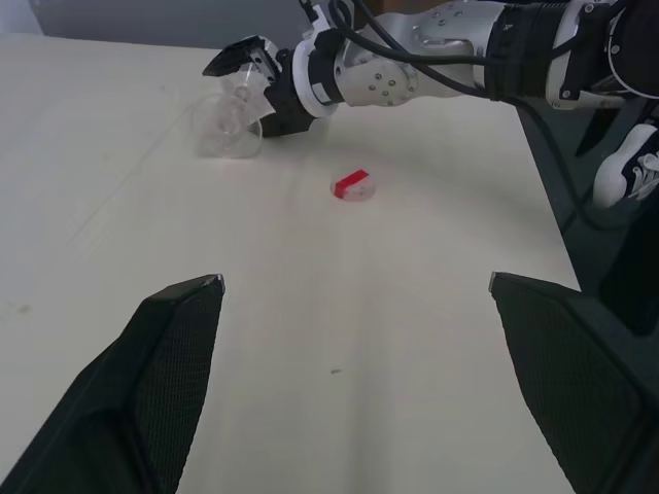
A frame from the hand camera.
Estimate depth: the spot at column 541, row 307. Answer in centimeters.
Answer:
8.2 cm
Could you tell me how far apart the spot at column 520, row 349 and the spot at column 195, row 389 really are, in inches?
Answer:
2.7 in
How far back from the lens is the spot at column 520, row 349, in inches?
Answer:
3.5 in
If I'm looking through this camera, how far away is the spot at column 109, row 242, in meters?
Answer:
0.311 m
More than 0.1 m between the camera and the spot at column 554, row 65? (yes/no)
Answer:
Yes
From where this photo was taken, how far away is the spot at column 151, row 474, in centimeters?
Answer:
6.3 cm
